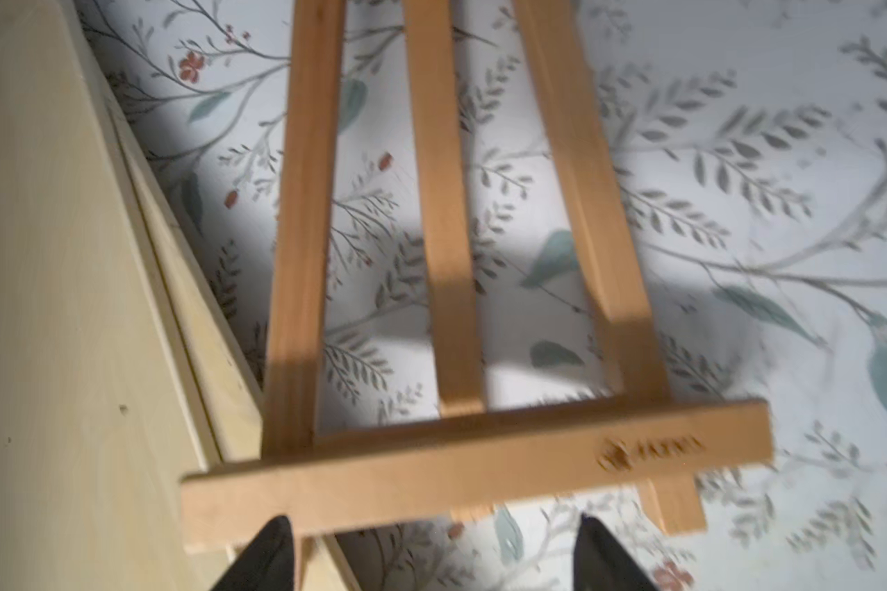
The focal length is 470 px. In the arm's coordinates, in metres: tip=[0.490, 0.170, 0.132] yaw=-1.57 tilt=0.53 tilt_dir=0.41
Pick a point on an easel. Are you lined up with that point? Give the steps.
Easel: pixel (475, 459)
Spot straight below the gripper: (481, 455)
Offset right in the image ≈ -0.001 m
Offset up in the image ≈ -0.001 m
Image right, in the arm's axes = (cos(yaw), sin(yaw)) = (cos(-1.57), sin(-1.57)) = (0.001, -1.000)
Image up, in the arm's axes = (-sin(yaw), cos(yaw)) = (1.000, 0.001)
Move = offset right × image right + offset up × image up = -0.001 × (0.001, -1.000) + (-0.001) × (1.000, 0.001) = (-0.001, 0.001) m
Goal = tip + move = (0.490, 0.170) + (-0.001, 0.001) = (0.489, 0.171) m
Distance to move = √((-0.001)² + 0.001²) = 0.001 m
Lined up (within 0.02 m)? 0.001 < 0.02, so yes
